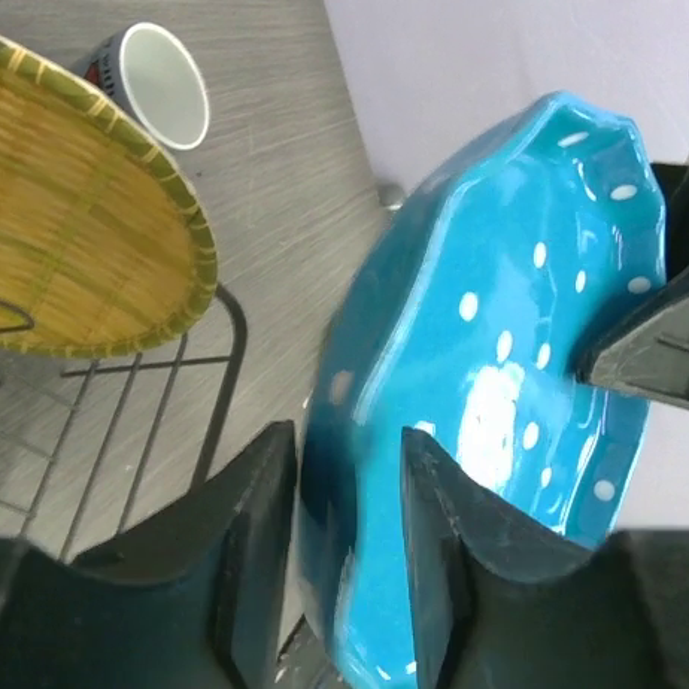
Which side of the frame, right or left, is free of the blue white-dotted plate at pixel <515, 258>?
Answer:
Left.
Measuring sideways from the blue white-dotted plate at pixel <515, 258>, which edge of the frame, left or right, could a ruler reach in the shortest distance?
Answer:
Right.
